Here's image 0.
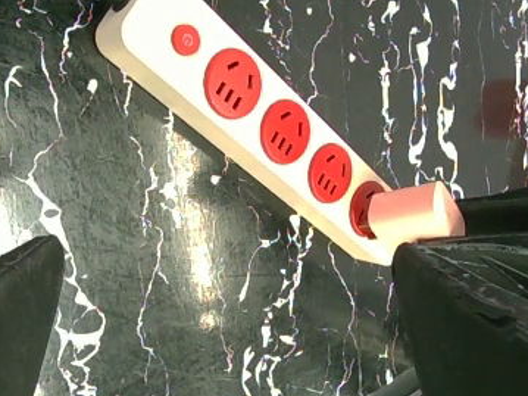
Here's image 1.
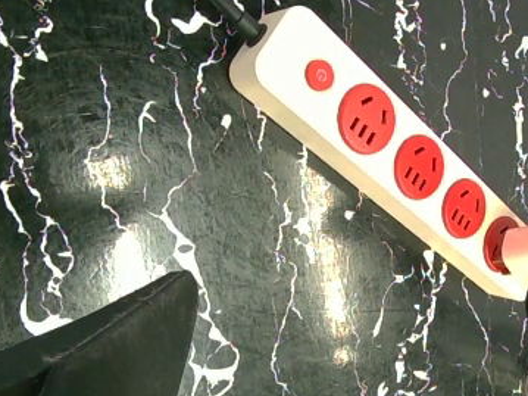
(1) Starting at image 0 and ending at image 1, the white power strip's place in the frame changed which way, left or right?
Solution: Right.
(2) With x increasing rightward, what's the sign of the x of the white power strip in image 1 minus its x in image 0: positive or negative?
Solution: Positive.
